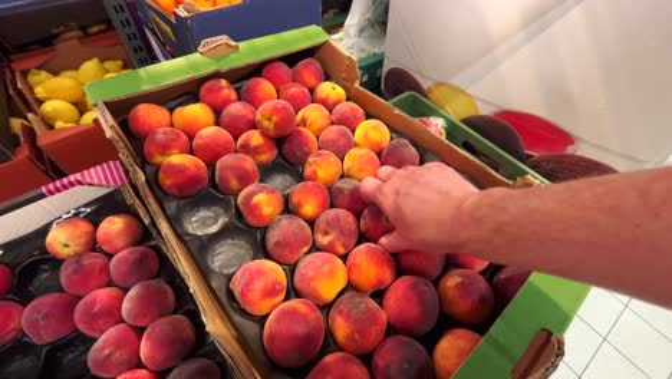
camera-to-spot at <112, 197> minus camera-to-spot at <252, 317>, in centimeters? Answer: The depth of the spot at <112, 197> exceeds that of the spot at <252, 317> by 14.2 cm.
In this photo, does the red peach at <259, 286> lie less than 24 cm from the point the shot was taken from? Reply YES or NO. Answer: NO
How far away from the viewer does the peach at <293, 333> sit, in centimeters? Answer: In this image, the depth of the peach at <293, 333> is roughly 44.6 cm.
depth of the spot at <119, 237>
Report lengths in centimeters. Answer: The photo places the spot at <119, 237> at a depth of 56.8 cm.
